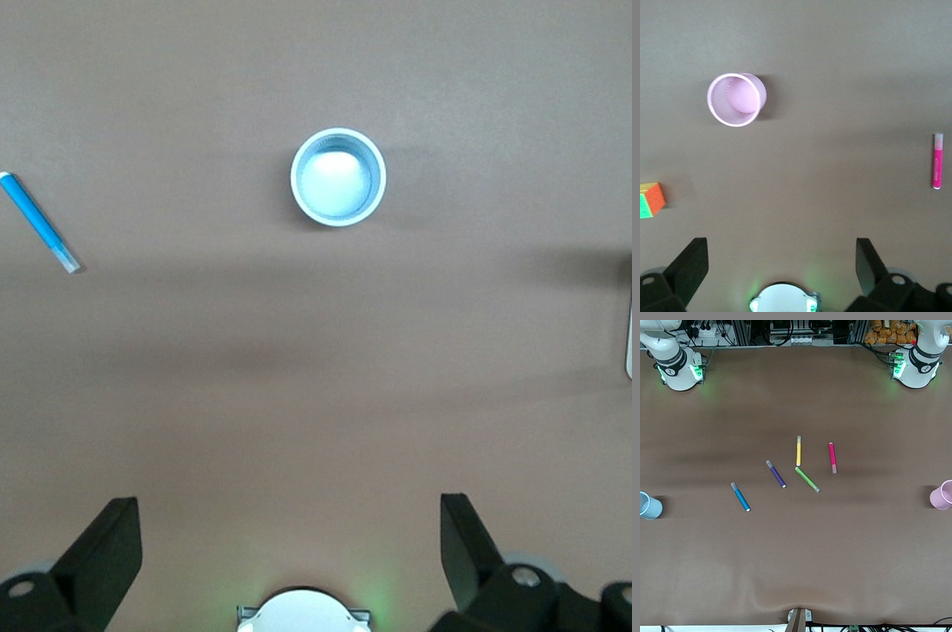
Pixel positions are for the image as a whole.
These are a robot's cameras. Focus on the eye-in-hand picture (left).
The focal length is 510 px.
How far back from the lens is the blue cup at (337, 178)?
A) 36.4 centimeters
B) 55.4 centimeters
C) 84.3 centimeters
B) 55.4 centimeters
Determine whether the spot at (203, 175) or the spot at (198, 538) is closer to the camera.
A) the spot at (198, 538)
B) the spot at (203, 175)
B) the spot at (203, 175)
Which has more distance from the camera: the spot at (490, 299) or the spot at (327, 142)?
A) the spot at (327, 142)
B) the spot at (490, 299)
B) the spot at (490, 299)
